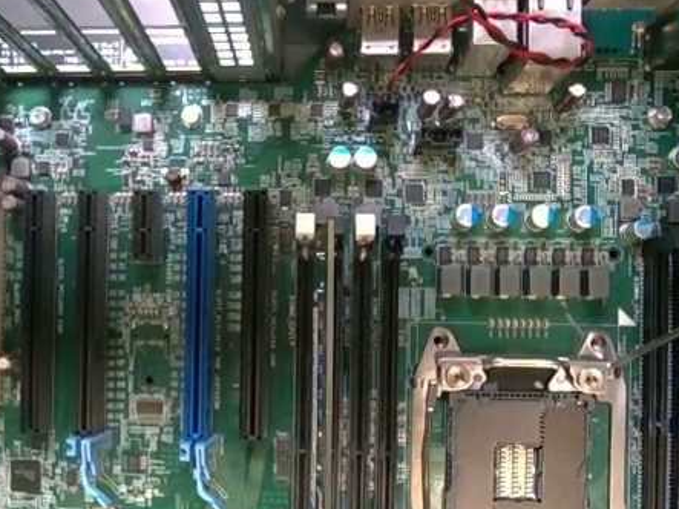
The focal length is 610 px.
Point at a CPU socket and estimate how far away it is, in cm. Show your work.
Pixel: (520, 463)
Opposite edges: (409, 466), (625, 472)
Size in the image = √((625 − 409)² + (472 − 466)²) = 216 px
Real size ≈ 7.8 cm
Distance = focal length × real size / size in the image = 610 × 7.8 / 216 = 22.0 cm
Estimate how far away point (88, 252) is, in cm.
22.1
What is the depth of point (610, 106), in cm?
21.9
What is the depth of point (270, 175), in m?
0.23
